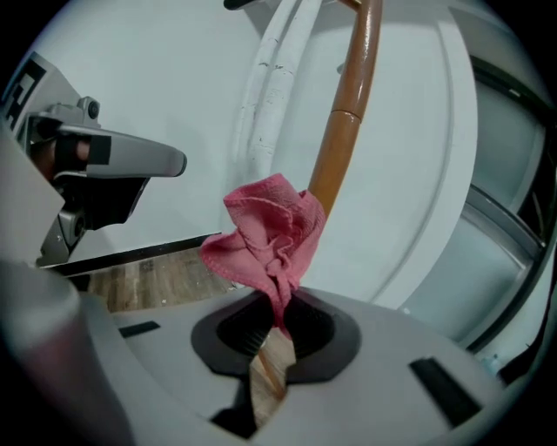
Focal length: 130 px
Please tell me whether the spot at (266, 138) or the spot at (270, 193) is farther from the camera.
Answer: spot at (266, 138)
Quick one: depth of the bunched pink cloth seen at (265, 239), in centimetres?
Answer: 9.7
Estimate the distance that separates the spot at (365, 179) and the bunched pink cloth seen at (265, 239). Report lengths in centimetres.
Answer: 38.7
Estimate, in the real 3D scene, the distance from the spot at (270, 193) to the spot at (321, 116). Report lengths in centimetres.
Answer: 48.7
What distance is the spot at (307, 128) from the camera at, in centimetres?
Answer: 42.9
Tell me which of the spot at (385, 289) and the spot at (168, 276) sits nearer to the lens.
Answer: spot at (385, 289)
Now find how far the spot at (385, 289) is from the spot at (266, 138). Report lengths in centimetres.
Answer: 64.7
